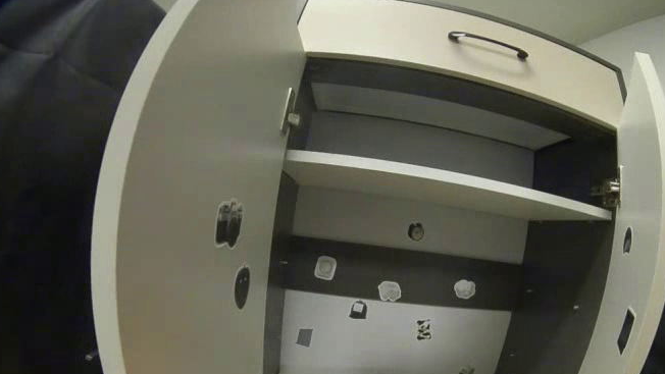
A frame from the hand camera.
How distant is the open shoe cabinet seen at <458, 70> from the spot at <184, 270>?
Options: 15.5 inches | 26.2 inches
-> 15.5 inches
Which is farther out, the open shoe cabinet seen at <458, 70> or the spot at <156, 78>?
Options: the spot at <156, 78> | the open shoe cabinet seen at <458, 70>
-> the open shoe cabinet seen at <458, 70>
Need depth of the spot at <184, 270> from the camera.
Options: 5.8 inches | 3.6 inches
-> 5.8 inches
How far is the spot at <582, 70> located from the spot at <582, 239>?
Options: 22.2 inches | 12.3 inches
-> 12.3 inches
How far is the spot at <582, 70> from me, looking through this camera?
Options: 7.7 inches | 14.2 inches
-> 14.2 inches
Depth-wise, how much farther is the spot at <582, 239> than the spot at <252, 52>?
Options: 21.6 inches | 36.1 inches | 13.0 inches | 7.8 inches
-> 7.8 inches
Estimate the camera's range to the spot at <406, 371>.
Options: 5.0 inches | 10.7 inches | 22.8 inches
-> 22.8 inches
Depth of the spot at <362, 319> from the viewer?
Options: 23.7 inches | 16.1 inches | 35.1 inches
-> 23.7 inches
